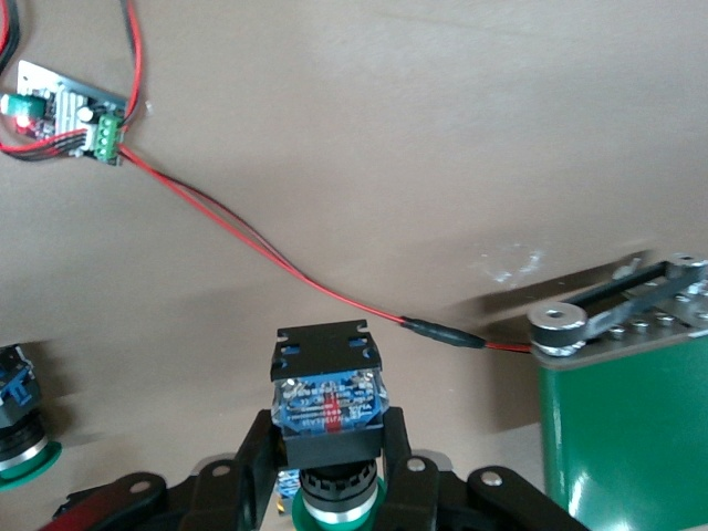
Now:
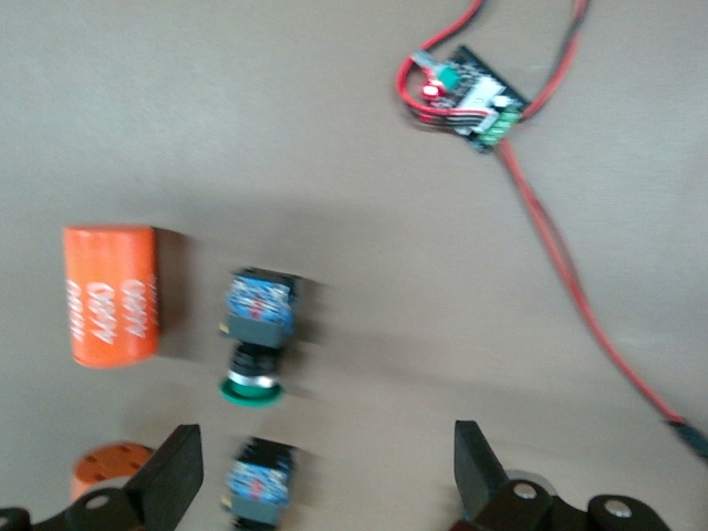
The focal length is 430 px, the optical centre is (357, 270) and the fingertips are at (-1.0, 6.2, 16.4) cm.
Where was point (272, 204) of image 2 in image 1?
out of view
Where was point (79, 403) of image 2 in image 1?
out of view
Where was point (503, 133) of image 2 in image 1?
[113, 141]
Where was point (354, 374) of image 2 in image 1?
[125, 402]
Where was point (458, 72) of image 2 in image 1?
[29, 95]
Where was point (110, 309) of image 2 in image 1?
out of view
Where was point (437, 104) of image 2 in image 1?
[41, 133]
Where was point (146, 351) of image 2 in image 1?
out of view
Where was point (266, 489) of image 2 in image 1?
out of view
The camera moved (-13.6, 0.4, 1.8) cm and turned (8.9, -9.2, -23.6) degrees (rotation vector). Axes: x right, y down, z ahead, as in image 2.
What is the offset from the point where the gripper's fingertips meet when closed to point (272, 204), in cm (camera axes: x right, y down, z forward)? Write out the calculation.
In image 1: out of view, so can't triangulate
Depth ≈ 26.1 cm
Right of the camera = (x − centre x) × depth ÷ focal length = (272 − 357) × 26.1 ÷ 430 = -5.2 cm
Down from the camera = (y − centre y) × depth ÷ focal length = (204 − 270) × 26.1 ÷ 430 = -4.0 cm
Offset = (right, down, depth) − fingertips = (-5.2, -4.0, 26.1) − (-1.0, 6.2, 16.4) = (-4.2, -10.2, 9.7) cm
Between the fingers? no
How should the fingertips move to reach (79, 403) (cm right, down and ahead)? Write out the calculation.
In image 1: out of view, so can't triangulate
Depth ≈ 30.8 cm
Right of the camera ≈ -20.2 cm
Down from the camera ≈ 9.6 cm
Offset = (right, down, depth) − fingertips = (-20.2, 9.6, 30.8) − (-1.0, 6.2, 16.4) = (-19.2, 3.4, 14.4) cm
Between the fingers? no
